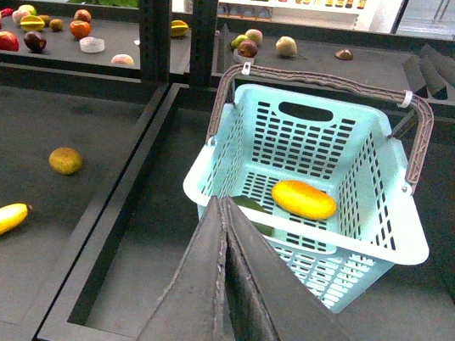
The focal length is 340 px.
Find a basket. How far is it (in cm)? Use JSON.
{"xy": [274, 135], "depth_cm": 71.7}
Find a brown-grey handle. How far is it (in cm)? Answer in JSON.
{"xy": [418, 103], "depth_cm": 42.9}
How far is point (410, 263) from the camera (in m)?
0.351
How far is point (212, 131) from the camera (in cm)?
50.7
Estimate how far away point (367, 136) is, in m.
0.629
